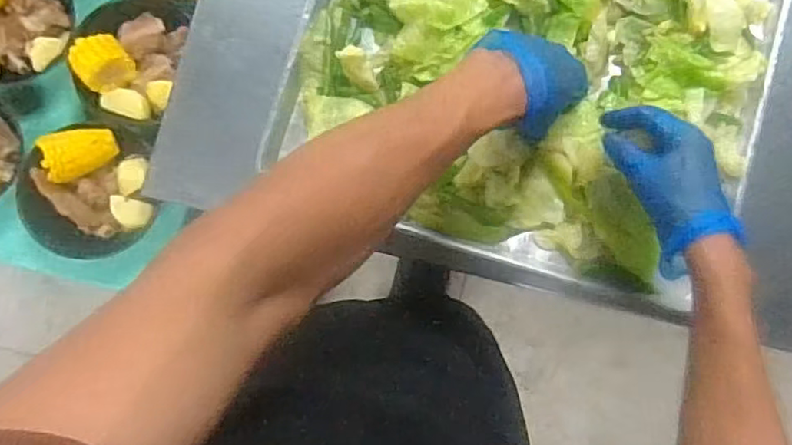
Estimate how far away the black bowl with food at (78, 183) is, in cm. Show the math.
Opposite edges: (18, 208), (157, 208)
Actual size ≈ 14.5 cm
Size in pixels = 157 - 18 = 139 px
Focal length ≈ 620 px
Distance = focal length · actual size / size in pixels = 620 · 14.5 / 139 = 64.7 cm
